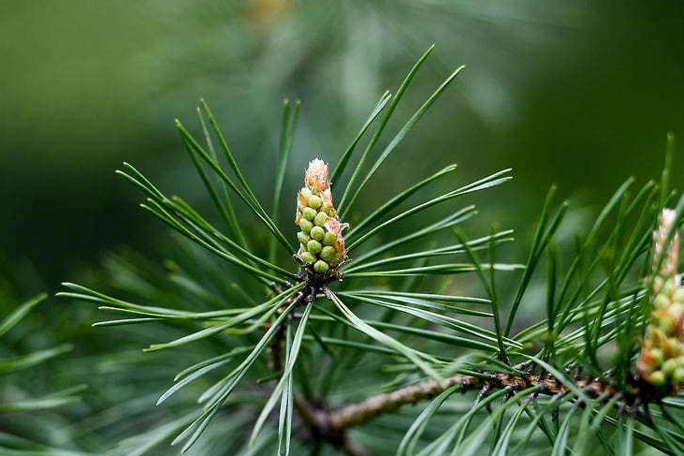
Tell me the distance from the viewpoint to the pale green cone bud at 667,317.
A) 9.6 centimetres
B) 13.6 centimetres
B
